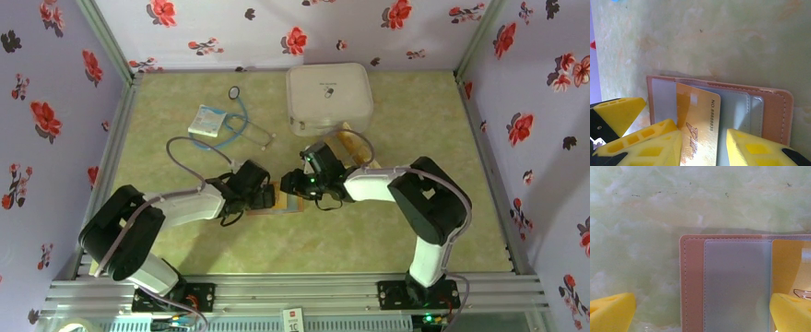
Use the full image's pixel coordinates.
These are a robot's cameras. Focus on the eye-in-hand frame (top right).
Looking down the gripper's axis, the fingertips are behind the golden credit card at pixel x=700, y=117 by 2.4 centimeters.
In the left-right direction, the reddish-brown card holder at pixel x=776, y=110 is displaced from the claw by 4.3 centimeters to the right.
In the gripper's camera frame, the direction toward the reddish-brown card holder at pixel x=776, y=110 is up.
